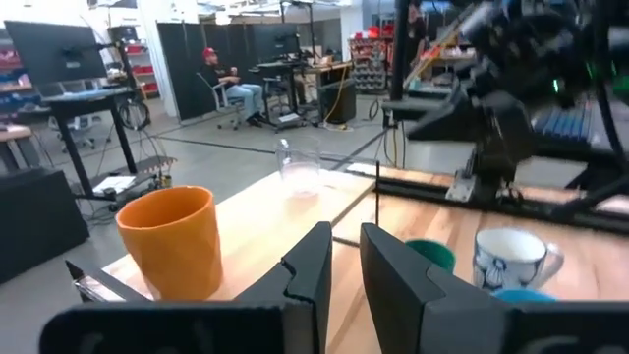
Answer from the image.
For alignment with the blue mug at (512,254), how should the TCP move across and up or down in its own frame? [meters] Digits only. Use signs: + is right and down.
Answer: [+0.244, +0.175]
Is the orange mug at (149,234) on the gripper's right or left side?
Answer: left
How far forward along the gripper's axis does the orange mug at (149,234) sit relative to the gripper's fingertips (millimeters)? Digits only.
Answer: 132
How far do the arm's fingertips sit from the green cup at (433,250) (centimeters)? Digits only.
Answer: 38.3
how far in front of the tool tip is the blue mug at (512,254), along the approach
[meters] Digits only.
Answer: 0.259
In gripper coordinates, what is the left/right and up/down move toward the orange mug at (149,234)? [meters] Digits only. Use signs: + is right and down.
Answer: [-0.148, +0.075]
